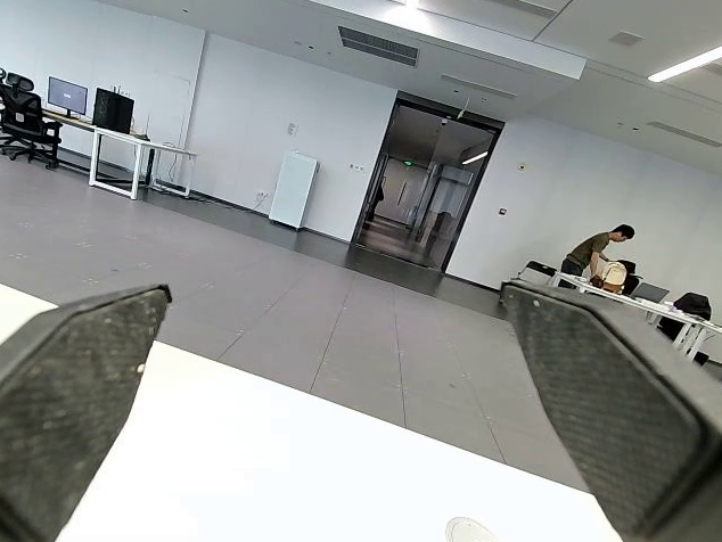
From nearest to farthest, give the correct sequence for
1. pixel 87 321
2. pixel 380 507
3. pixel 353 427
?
pixel 87 321 < pixel 380 507 < pixel 353 427

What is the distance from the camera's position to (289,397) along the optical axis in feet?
1.416

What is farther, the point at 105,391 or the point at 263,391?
the point at 263,391

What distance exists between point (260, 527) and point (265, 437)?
3.73 inches

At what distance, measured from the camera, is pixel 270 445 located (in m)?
0.354

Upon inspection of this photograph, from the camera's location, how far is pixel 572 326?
0.068 m

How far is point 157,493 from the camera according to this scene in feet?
0.890

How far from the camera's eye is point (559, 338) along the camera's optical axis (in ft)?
0.236

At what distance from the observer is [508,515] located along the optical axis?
14.52 inches

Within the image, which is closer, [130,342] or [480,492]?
[130,342]

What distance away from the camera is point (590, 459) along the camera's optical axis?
0.064 meters

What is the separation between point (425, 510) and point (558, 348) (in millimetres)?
349

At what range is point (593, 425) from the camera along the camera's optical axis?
63 millimetres

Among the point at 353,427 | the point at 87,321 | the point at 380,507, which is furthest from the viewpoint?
the point at 353,427

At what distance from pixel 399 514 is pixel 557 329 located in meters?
0.338

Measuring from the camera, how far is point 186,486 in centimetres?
28.4

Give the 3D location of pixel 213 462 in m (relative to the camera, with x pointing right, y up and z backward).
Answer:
(-0.137, -0.179, -0.314)

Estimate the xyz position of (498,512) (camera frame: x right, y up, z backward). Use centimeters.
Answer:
(14.8, -26.1, -36.8)

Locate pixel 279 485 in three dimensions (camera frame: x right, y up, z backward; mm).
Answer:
(-76, -200, -314)

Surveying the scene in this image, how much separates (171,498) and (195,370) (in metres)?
0.175

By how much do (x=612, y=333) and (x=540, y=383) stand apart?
0.024 metres

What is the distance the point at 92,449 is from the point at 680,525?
0.316 feet
